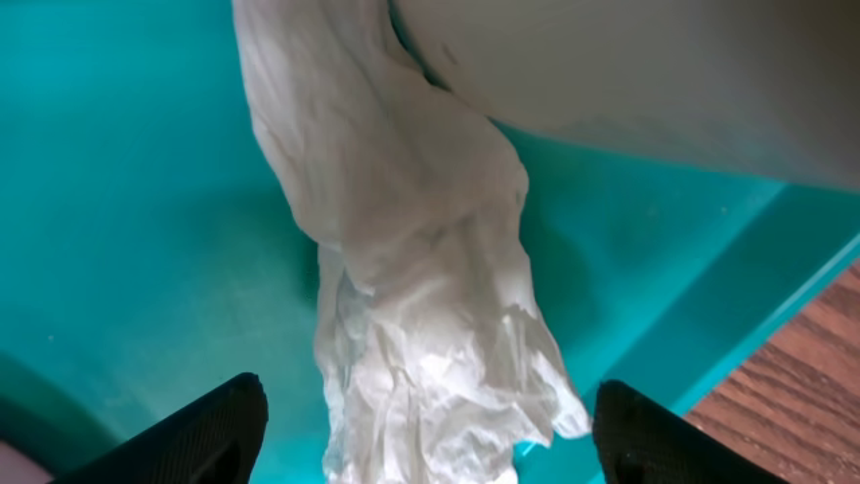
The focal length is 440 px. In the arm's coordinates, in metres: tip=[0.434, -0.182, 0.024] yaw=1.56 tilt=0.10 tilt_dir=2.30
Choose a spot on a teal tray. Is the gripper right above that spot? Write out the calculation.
Teal tray: pixel (159, 261)
Spot straight below the gripper: (427, 397)
Error right in the picture ≈ -0.065 m
Error up in the picture ≈ 0.022 m
Picture right, in the arm's axes = (cos(yaw), sin(yaw)) = (cos(1.56), sin(1.56)) = (0.011, 1.000)
Picture up, in the arm's axes = (-sin(yaw), cos(yaw)) = (-1.000, 0.011)
Move = error right · picture right + error up · picture up = -0.065 · (0.011, 1.000) + 0.022 · (-1.000, 0.011) = (-0.023, -0.065) m
New position = tip + move = (0.434, -0.182) + (-0.023, -0.065) = (0.411, -0.247) m
Length of the move = √((-0.023)² + (-0.065)²) = 0.069 m
Lined up (within 0.02 m)? 0.069 ≥ 0.02, so no
